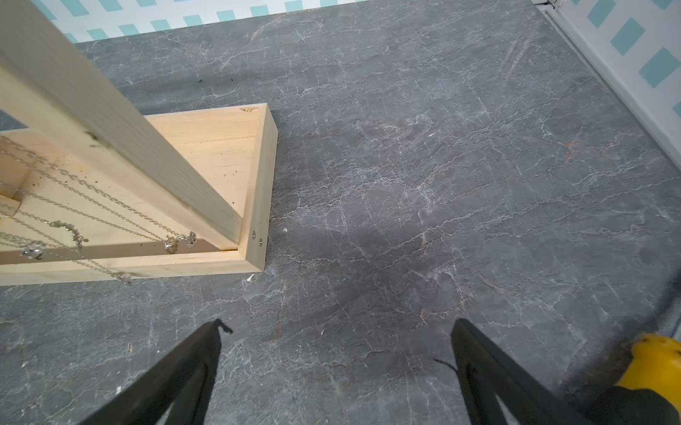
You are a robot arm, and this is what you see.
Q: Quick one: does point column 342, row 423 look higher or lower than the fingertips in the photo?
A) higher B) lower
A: B
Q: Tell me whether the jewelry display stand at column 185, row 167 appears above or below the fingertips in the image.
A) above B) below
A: A
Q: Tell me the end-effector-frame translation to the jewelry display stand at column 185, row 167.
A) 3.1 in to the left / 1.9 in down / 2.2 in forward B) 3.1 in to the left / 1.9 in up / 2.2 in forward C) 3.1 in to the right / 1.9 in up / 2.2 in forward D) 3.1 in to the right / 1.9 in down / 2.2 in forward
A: B
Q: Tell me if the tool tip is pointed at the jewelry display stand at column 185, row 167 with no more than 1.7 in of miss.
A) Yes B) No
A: B
